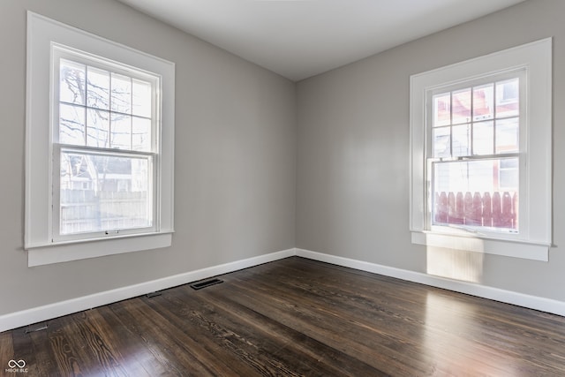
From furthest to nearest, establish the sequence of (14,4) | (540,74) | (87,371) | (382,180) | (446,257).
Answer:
(382,180) → (446,257) → (540,74) → (14,4) → (87,371)

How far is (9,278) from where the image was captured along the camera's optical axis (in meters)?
2.09

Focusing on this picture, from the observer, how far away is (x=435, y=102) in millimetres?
3195

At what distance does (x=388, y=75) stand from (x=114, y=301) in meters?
4.01

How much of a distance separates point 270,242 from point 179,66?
105 inches

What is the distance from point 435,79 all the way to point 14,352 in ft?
14.6

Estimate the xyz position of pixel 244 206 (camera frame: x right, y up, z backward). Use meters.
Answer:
(-0.54, -0.25, -3.83)

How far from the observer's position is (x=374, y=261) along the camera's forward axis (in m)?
3.62

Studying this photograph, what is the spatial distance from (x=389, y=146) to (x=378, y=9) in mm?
1530

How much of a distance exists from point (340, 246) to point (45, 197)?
339cm

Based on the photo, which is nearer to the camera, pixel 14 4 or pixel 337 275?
pixel 14 4

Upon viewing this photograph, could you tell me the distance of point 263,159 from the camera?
4.09 meters

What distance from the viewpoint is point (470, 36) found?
9.45ft

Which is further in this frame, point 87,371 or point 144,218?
point 144,218

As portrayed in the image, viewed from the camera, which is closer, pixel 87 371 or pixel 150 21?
pixel 87 371

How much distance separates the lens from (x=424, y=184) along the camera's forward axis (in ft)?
10.5

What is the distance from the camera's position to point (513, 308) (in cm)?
254

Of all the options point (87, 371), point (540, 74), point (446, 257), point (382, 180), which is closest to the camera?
point (87, 371)

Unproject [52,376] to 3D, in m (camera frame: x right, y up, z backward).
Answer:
(-1.35, -1.11, -1.60)

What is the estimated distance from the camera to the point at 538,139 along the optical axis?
251 centimetres

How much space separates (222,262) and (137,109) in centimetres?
205

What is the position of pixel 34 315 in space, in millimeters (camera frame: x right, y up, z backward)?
(-1990, -1022, -2184)

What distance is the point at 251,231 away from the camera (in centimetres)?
392
